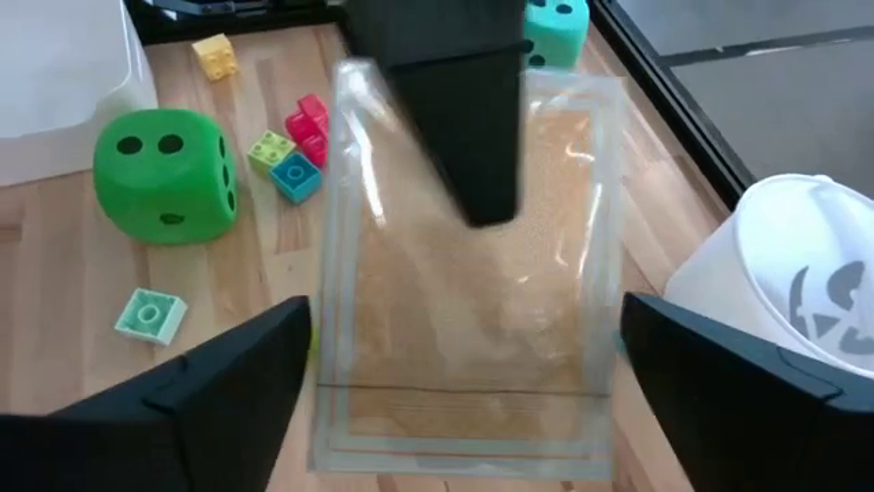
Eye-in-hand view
If the photo is trimmed a little at a time from the bottom, which of the yellow brick at (213, 49) or the blue brick at (295, 175) gets cut off first?
1. the blue brick
2. the yellow brick
-> 1
If you slide a sheet of paper up over the printed photo from its bottom edge, which of the blue brick at (295, 175) or the yellow brick at (213, 49) gets hidden first?
1. the yellow brick
2. the blue brick
-> 2
